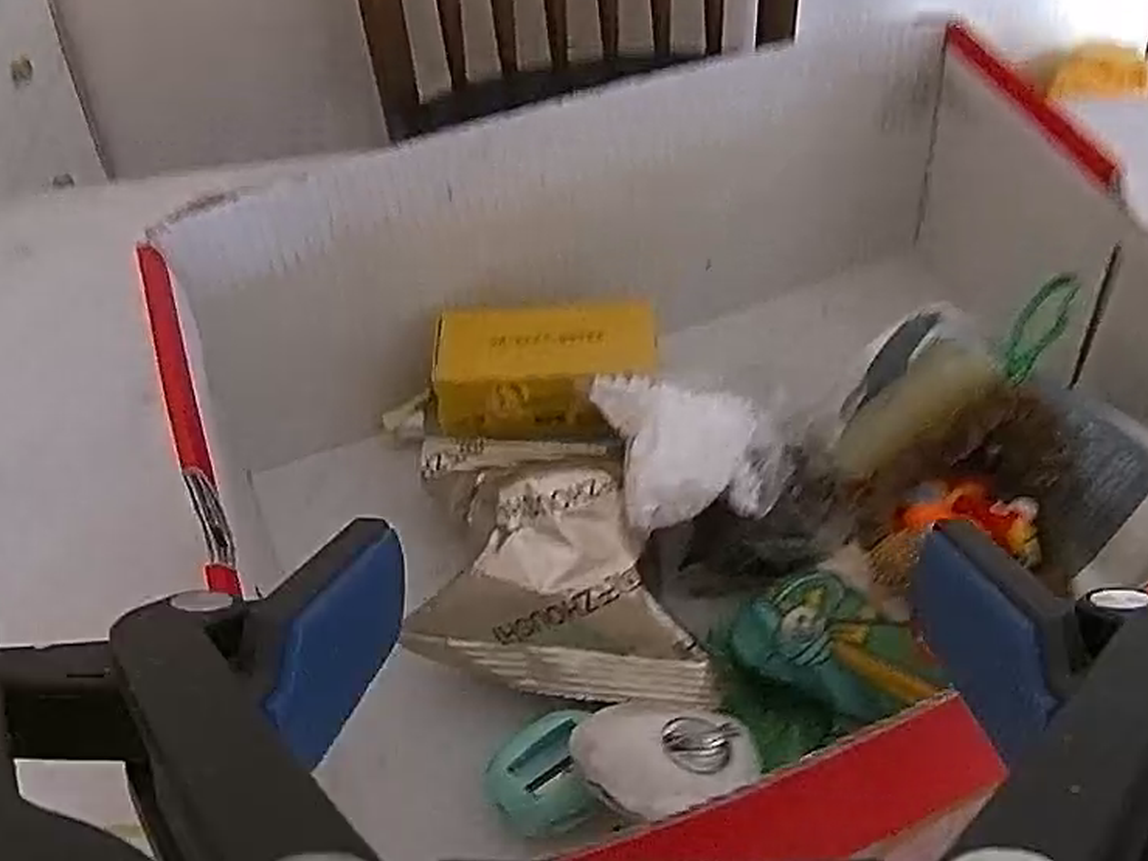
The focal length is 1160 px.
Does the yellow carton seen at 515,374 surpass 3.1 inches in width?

No.

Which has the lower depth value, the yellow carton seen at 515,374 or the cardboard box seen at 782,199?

The yellow carton.

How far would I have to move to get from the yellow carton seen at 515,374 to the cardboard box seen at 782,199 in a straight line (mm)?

121 millimeters.

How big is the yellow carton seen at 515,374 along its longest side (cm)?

6.8 centimeters.

